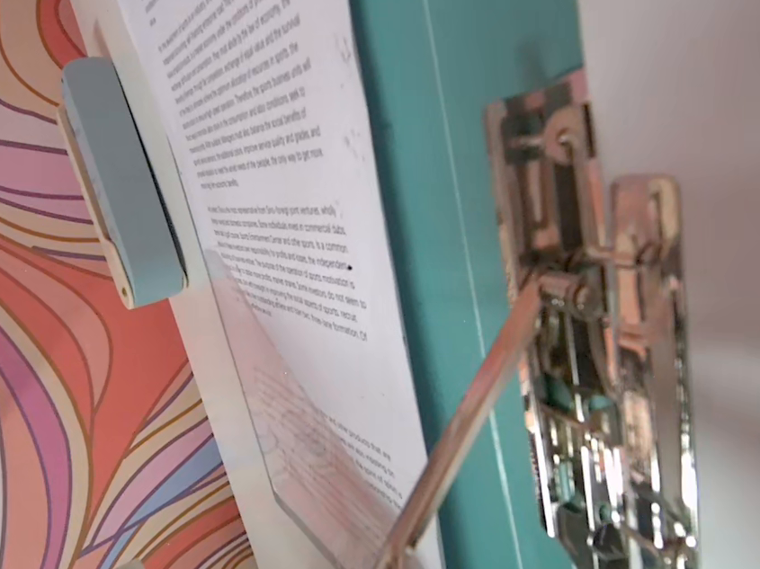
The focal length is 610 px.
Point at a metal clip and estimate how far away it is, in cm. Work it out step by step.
Position in the image: (606, 358)
Edges: (570, 75), (636, 560)
Size in pixels = √((636 − 570)² + (560 − 75)²) = 489 px
Actual size ≈ 8.4 cm
Depth = focal length × actual size ÷ size in pixels = 610 × 8.4 ÷ 489 = 10.5 cm
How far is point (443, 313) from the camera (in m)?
0.15
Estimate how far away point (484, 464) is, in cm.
15.5
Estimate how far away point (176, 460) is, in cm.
58.3
